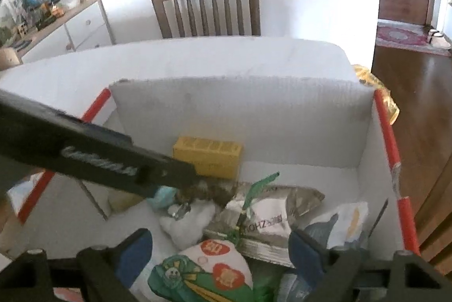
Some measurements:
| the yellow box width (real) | 38 mm |
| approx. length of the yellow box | 72 mm |
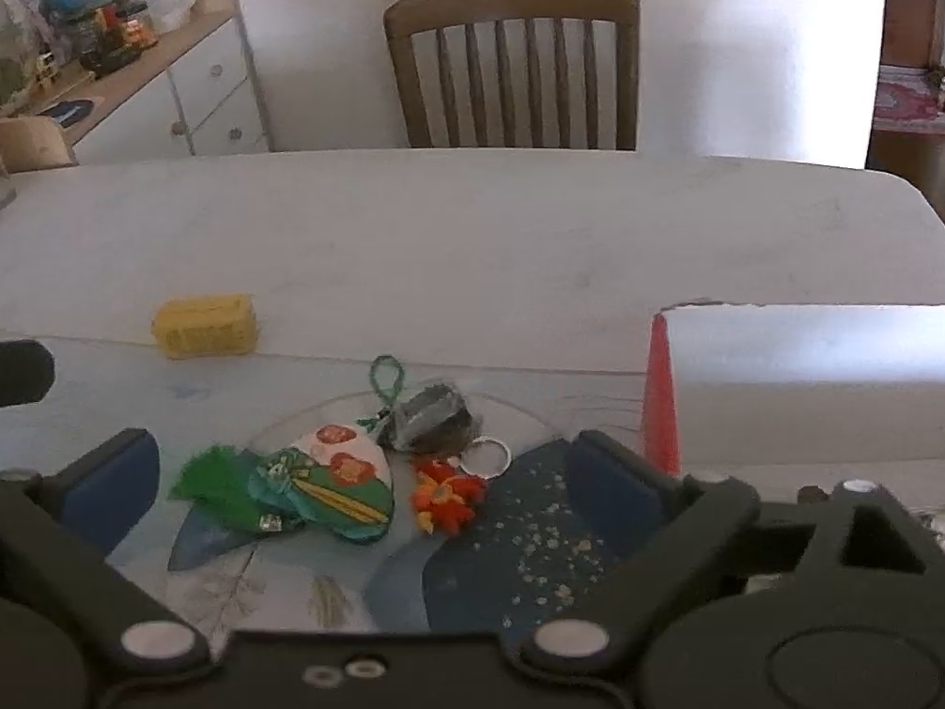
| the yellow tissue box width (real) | 43 mm |
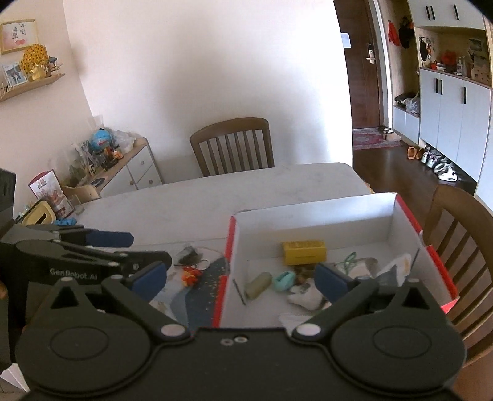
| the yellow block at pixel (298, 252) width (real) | 38 mm |
